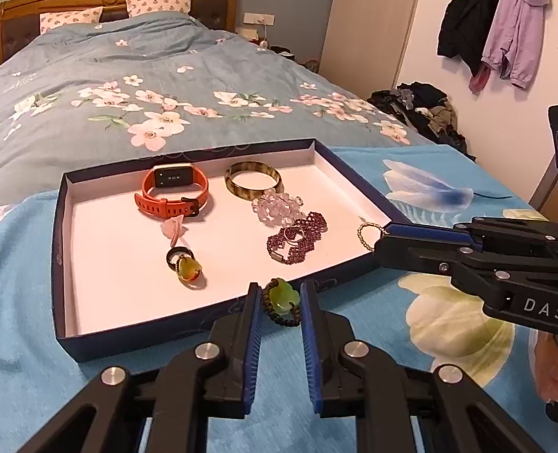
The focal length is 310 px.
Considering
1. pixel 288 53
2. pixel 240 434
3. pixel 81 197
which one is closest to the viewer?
pixel 240 434

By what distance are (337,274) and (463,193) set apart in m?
0.279

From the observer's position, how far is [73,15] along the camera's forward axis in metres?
1.233

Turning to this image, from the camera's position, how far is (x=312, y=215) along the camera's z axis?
0.296 meters

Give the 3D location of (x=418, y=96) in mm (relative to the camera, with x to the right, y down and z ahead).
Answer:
(785, -724, 1505)

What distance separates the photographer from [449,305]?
0.786ft

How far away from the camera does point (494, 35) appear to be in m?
1.002

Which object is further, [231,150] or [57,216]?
[231,150]

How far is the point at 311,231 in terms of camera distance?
0.286 metres

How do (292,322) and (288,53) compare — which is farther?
(288,53)

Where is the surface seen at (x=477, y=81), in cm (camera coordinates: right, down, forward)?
(106.7, -76.4, 127.2)

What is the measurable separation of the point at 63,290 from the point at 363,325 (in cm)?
21.7

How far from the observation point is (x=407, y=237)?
0.153 metres

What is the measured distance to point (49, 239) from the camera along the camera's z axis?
221 mm

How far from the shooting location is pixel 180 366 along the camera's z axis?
0.073 m

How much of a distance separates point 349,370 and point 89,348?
6.12 inches

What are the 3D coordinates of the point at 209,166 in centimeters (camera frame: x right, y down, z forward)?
(-7.6, -6.4, 32.6)

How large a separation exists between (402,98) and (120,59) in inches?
57.33

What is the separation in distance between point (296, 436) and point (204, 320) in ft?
0.299

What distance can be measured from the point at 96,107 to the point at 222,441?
61.8 centimetres

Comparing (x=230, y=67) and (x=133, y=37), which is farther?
(x=133, y=37)

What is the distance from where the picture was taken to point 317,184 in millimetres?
354

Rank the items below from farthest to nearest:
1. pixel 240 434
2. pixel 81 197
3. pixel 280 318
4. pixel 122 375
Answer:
pixel 81 197, pixel 240 434, pixel 280 318, pixel 122 375
